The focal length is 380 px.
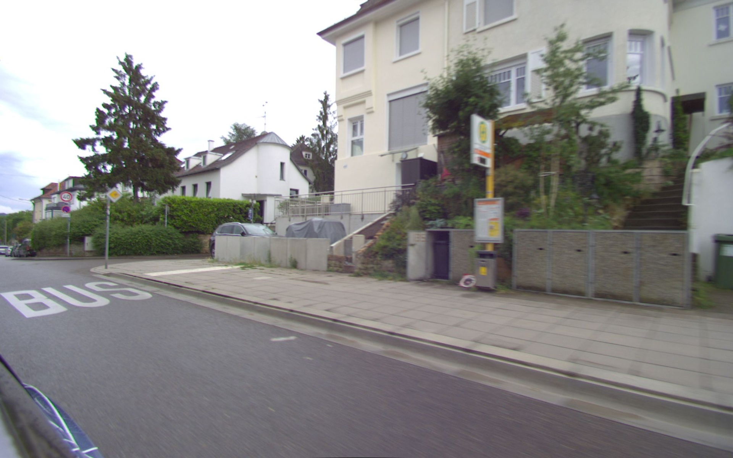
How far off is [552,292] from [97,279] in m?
13.0

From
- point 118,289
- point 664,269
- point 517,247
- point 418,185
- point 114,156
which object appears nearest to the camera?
point 664,269

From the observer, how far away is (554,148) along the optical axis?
345 inches

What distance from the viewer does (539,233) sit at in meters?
7.66

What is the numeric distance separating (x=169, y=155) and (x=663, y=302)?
31060mm

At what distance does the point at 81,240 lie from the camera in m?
22.7

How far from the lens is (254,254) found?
14.1 metres

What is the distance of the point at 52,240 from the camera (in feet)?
79.4

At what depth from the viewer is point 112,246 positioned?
863 inches

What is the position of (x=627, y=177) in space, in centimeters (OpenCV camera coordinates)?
(628, -114, 897)

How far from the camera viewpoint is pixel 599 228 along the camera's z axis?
7740 mm

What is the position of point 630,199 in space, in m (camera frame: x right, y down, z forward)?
(6.90, -0.71, 9.73)

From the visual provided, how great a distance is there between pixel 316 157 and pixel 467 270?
42.2 meters

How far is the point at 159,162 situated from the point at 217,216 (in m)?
6.43

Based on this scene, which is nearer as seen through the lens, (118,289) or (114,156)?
(118,289)

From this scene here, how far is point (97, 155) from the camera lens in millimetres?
27829

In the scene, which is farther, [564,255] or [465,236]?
[465,236]

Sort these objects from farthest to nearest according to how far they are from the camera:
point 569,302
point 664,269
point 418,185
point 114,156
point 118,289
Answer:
point 114,156
point 418,185
point 118,289
point 569,302
point 664,269

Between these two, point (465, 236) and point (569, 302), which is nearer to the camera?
point (569, 302)

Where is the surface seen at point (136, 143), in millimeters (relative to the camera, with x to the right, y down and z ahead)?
(-16024, -5821, 27157)

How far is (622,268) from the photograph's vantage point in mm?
6559

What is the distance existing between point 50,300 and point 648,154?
1542 centimetres

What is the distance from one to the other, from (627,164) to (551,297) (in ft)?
14.6
